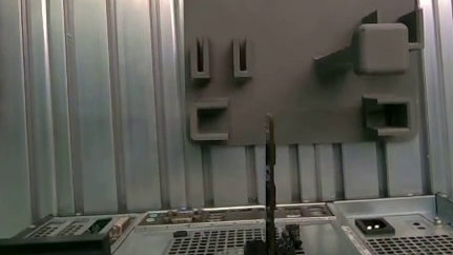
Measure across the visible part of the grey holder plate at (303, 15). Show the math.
True span ≈ 19.9 cm
Edge pixels: (185, 26), (420, 17)
Span in pixels = √((420 − 185)² + (26 − 17)²) = 235 px
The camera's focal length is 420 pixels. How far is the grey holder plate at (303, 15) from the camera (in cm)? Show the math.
Depth = focal length × true span / span in pixels = 420 × 19.9 / 235 = 35.6 cm
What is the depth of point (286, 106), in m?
0.372
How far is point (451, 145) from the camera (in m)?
0.374
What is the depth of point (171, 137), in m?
0.375
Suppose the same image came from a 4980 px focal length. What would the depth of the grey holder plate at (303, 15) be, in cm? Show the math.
Depth = focal length × true span / span in pixels = 4980 × 19.9 / 235 = 421.7 cm
